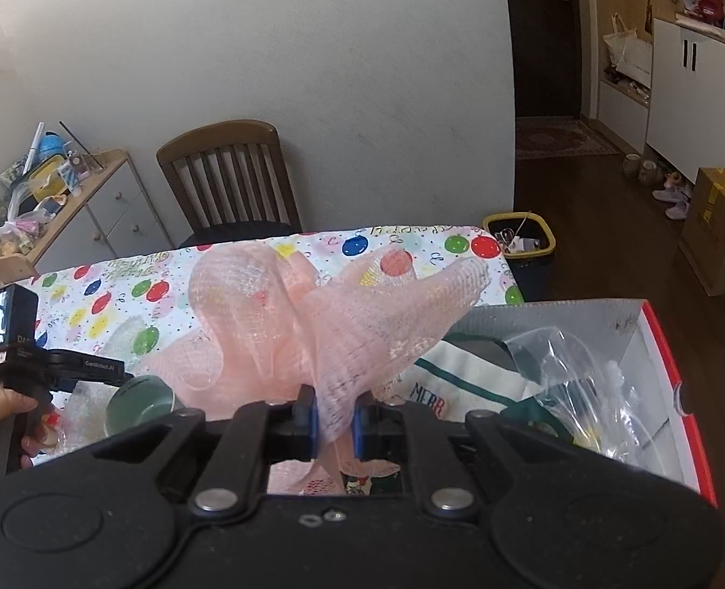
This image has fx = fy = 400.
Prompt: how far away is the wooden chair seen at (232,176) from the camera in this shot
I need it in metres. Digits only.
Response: 1.212

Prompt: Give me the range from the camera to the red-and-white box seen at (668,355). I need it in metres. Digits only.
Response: 0.241

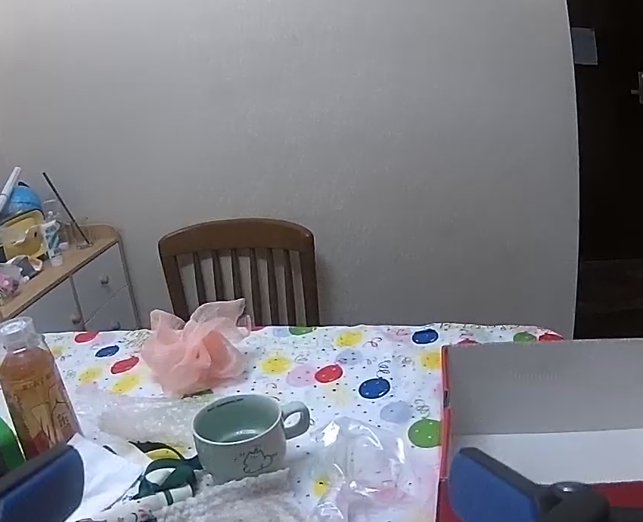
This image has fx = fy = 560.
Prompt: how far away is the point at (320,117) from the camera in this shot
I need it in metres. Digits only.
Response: 1.404

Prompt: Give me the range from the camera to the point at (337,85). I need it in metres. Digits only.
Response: 1.376

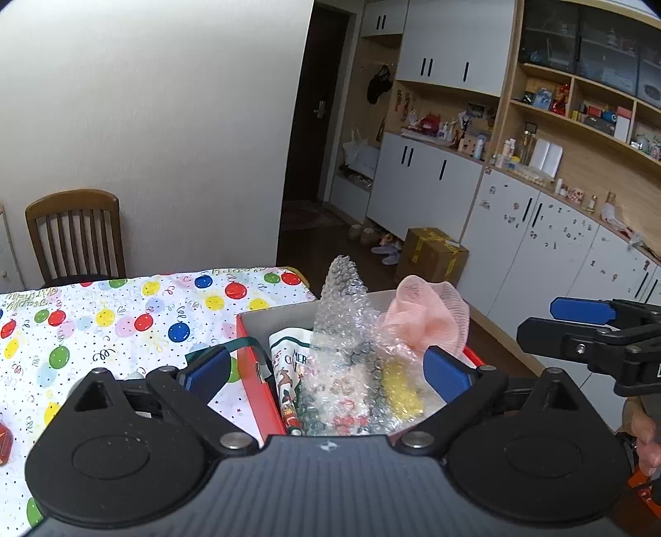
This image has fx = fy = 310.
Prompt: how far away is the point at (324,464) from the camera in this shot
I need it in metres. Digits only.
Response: 0.051

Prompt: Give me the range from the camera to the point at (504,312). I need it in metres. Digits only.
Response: 1.676

